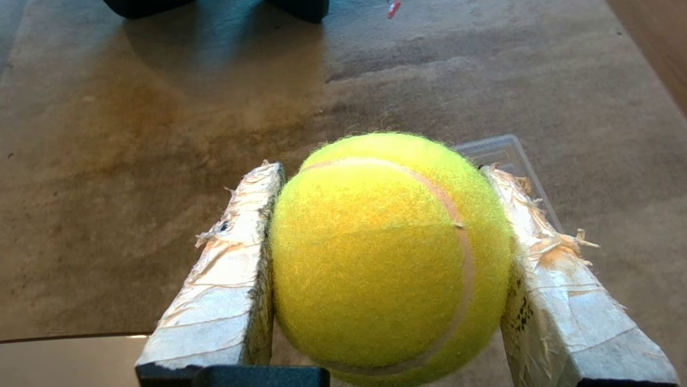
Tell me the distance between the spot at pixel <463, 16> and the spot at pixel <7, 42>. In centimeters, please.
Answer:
118.9 cm
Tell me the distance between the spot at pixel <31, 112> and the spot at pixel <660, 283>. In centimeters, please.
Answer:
135.9 cm
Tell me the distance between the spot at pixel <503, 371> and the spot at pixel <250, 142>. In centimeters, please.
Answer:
64.3 cm
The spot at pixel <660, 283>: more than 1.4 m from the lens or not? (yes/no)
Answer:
No
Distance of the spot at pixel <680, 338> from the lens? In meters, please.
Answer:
0.623 m
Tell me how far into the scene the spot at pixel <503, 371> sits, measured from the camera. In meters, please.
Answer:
0.613 m
